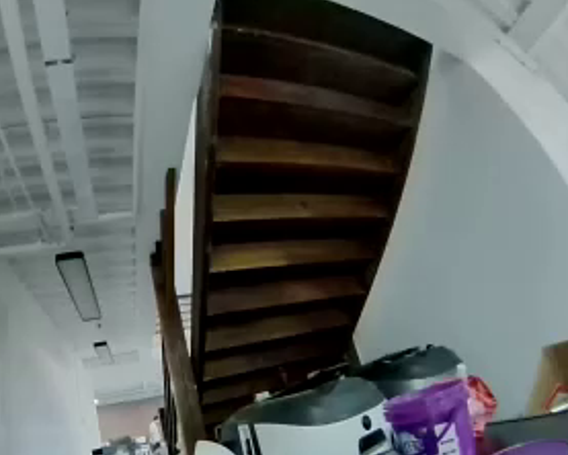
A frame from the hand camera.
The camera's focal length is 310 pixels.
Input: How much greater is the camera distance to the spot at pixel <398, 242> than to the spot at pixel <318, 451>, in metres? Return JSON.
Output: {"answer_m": 1.2}
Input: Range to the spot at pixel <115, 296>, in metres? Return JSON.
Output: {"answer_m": 3.0}
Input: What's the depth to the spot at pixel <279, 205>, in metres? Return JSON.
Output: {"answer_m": 1.7}
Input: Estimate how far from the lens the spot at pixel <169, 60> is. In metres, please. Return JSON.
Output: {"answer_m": 1.2}
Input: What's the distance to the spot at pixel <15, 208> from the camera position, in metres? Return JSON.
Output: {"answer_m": 1.5}
